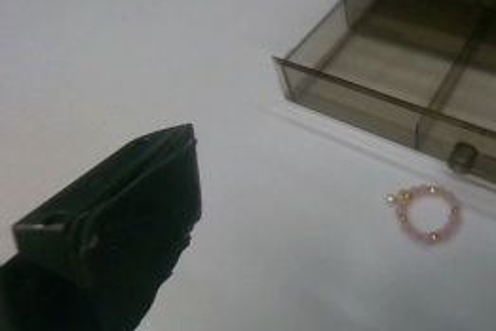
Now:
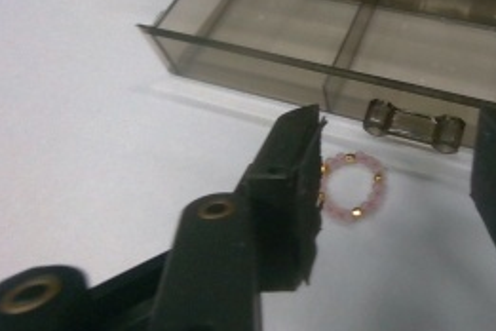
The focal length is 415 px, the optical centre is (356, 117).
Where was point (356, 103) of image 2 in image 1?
[441, 145]
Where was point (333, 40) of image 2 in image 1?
[426, 89]
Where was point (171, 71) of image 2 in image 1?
[287, 97]
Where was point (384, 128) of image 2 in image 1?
[467, 167]
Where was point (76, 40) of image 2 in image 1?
[215, 64]
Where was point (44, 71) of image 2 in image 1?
[188, 84]
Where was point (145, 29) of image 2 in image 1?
[277, 60]
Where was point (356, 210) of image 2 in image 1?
[433, 234]
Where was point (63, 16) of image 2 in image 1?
[207, 43]
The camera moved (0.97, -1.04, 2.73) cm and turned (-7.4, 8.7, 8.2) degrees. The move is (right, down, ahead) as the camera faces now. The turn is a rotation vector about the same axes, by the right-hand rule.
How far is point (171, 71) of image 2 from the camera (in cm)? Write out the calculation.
Match in image 1: (287, 97)
Lens distortion: small
Without the rotation = (287, 97) rotated by (7.4, -8.7, -8.2) degrees = (212, 56)
Shift in x = 212 − 171 = 41 px
Pixels from centre = 212 − 356 = -144 px
Depth = (focal length × move right − pixels from centre × move ahead) / shift = (415 × 0.97 − (-144) × 2.73) / 41 = (402.55 − (-393.12)) / 41 = 795.67 / 41 = 19.4 cm
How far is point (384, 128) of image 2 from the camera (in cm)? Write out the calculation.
Match in image 1: (467, 167)
Lens distortion: small
Without the rotation = (467, 167) rotated by (7.4, -8.7, -8.2) degrees = (403, 101)
Shift in y = 101 − 128 = -27 px
Pixels from centre = 101 − 117 = -16 px
Depth = (focal length × move down − pixels from centre × move ahead) / shift = (415 × (-1.04) − (-16) × 2.73) / (-27) = (-431.6 − (-43.68)) / (-27) = -387.92 / (-27) = 14.4 cm
